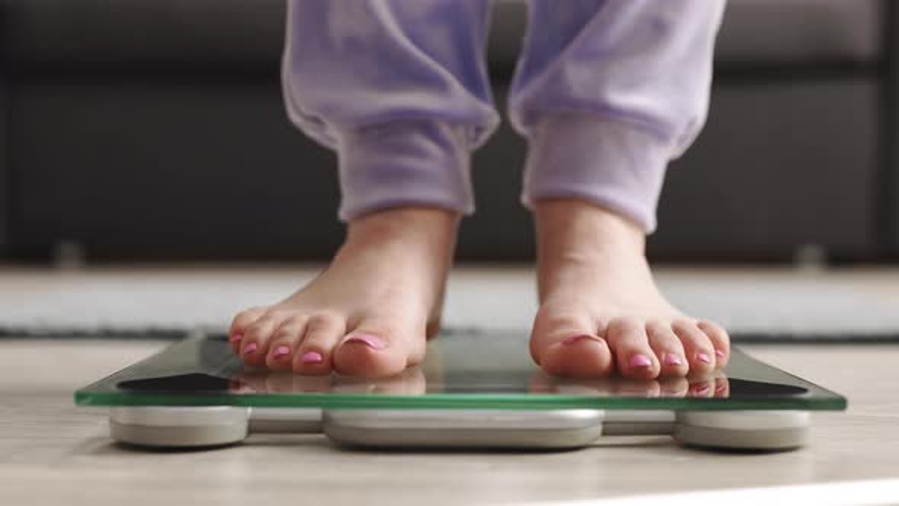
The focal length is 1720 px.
In real life, the digital scale is about 30.0 centimetres long.
From where the picture was taken, the digital scale is about 66.0 centimetres away.
